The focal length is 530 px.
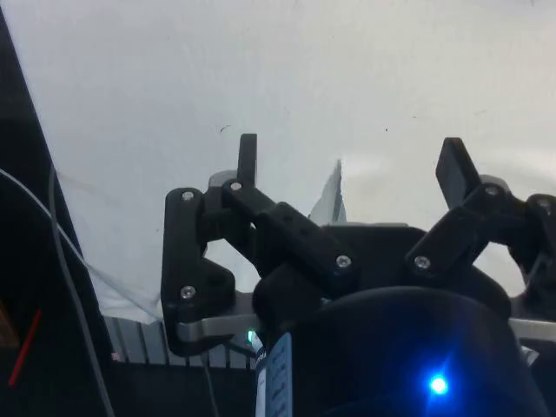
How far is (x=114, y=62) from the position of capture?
0.600m

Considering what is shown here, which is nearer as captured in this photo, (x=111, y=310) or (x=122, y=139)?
(x=122, y=139)

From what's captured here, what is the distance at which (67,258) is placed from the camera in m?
0.857

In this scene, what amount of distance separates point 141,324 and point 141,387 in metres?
0.236

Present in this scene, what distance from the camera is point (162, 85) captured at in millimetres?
617

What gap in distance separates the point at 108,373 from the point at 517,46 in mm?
953

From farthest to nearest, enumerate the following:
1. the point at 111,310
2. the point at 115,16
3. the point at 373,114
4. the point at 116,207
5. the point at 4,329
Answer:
the point at 4,329
the point at 111,310
the point at 116,207
the point at 373,114
the point at 115,16

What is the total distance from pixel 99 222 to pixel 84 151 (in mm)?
134

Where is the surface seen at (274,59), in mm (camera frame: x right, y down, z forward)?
(-5, -175, 586)

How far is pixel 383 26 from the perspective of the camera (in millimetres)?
553

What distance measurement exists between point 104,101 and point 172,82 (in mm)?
90

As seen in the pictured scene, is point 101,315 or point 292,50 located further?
point 101,315

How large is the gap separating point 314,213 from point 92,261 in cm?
37.6

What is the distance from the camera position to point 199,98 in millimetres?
627

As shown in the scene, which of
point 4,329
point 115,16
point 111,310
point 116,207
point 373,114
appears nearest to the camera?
point 115,16

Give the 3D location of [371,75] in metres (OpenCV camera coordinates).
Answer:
(0.103, -0.160, 0.594)

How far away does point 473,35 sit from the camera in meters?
0.555

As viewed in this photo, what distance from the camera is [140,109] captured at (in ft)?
2.112

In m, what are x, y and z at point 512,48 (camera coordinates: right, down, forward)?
(0.245, -0.179, 0.563)

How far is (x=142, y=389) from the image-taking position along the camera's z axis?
1.139 metres

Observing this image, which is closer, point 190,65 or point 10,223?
point 190,65

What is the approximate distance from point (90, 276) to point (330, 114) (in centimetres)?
50.1

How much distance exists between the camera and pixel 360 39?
565mm
